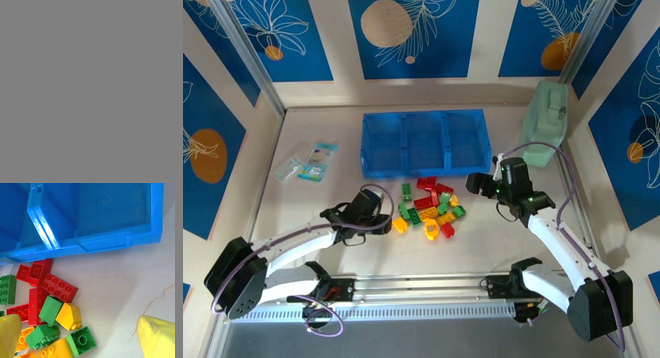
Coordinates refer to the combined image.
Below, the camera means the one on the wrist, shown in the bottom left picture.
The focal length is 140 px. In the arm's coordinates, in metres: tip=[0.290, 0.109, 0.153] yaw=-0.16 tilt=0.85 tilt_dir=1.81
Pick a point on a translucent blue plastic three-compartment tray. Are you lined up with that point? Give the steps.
Translucent blue plastic three-compartment tray: pixel (114, 243)
Where the gripper would land if lowered vertically: (116, 317)
Offset right in the image ≈ 0.012 m
Offset up in the image ≈ 0.104 m
Image right, in the arm's axes = (cos(yaw), sin(yaw)) = (cos(-0.16), sin(-0.16)) = (0.987, -0.159)
Image up, in the arm's axes = (-sin(yaw), cos(yaw)) = (0.159, 0.987)
Move = offset right × image right + offset up × image up = 0.012 × (0.987, -0.159) + 0.104 × (0.159, 0.987) = (0.028, 0.101) m
Target = tip + move = (0.290, 0.109) + (0.028, 0.101) = (0.318, 0.210) m
Length of the move = √(0.028² + 0.101²) = 0.105 m
Lined up (within 0.02 m)? 0.105 ≥ 0.02, so no
